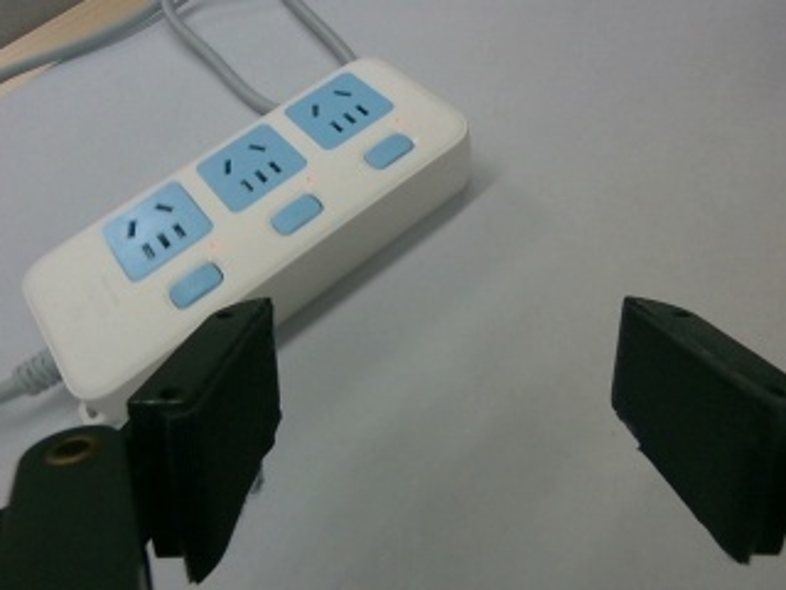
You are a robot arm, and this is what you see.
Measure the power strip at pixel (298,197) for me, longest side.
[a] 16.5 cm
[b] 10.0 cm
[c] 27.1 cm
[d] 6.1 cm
[a] 16.5 cm
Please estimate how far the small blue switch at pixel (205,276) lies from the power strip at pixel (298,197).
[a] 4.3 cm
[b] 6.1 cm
[a] 4.3 cm
